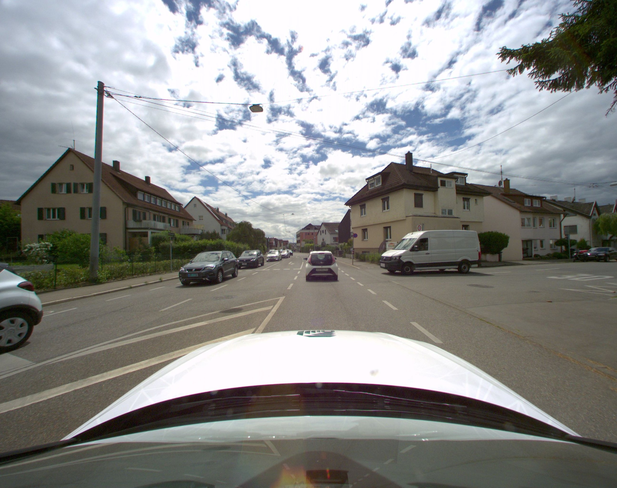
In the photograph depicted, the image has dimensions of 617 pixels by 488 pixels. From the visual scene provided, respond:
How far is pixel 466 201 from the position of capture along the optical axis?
79.6 feet

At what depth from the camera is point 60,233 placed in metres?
21.9

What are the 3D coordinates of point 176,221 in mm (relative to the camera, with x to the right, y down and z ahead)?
(-21835, -3353, 37088)

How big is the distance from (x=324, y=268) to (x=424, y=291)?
15.0ft

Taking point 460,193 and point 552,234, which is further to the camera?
point 552,234

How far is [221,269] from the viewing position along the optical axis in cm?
1150

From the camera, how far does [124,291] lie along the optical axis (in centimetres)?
956

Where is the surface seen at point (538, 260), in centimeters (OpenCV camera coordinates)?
(2557, 202, 2620)

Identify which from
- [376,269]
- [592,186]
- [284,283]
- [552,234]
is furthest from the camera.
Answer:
[552,234]

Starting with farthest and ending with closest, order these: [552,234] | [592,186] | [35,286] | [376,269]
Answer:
1. [552,234]
2. [592,186]
3. [376,269]
4. [35,286]

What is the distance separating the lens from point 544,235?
29.4 meters

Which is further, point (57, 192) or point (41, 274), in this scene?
point (57, 192)

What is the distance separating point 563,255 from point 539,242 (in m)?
2.53

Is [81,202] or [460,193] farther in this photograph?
[81,202]

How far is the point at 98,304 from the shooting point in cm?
676

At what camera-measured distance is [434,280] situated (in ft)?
34.1

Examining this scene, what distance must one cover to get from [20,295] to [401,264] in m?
13.4

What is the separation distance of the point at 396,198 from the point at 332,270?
554 inches

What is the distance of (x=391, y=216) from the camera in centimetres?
2251

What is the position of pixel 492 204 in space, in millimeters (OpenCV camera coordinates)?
(23221, -4893, 29799)

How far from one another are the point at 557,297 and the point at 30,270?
1242cm

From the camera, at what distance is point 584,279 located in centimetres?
1094

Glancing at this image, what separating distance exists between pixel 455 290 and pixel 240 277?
34.7 ft
